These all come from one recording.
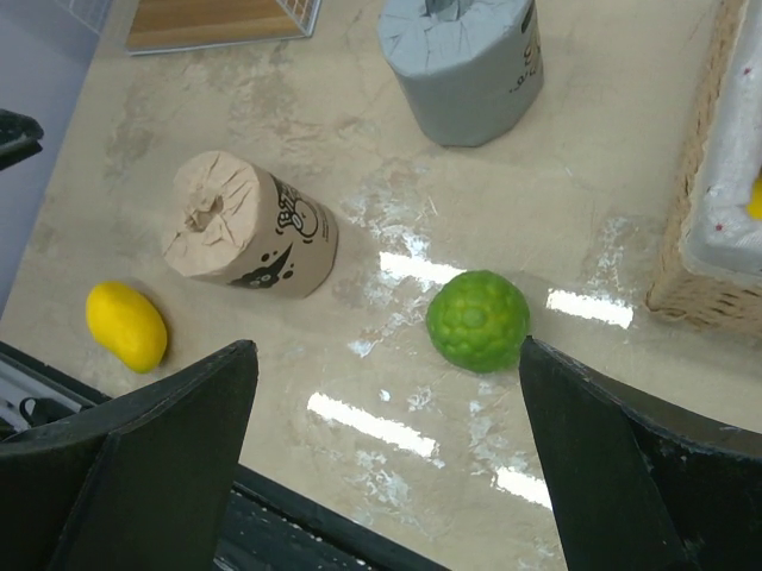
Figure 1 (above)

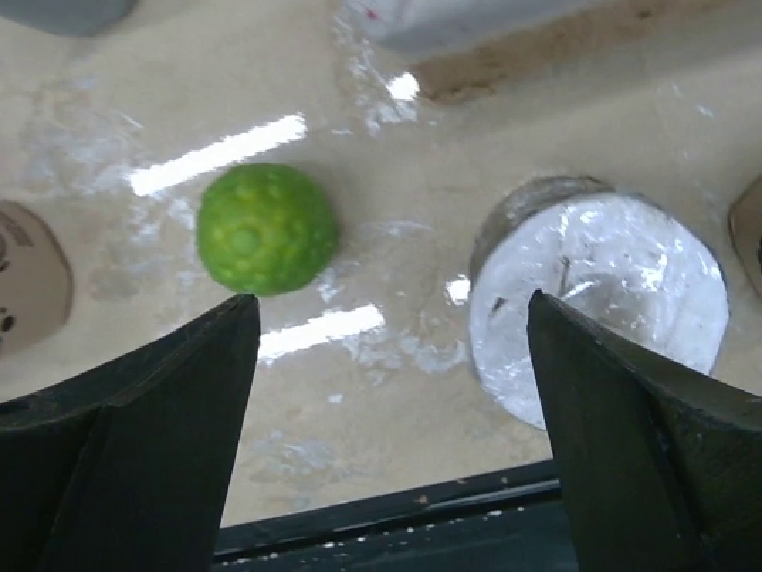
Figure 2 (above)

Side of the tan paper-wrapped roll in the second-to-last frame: left.
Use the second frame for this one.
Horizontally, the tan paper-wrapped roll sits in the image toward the left.
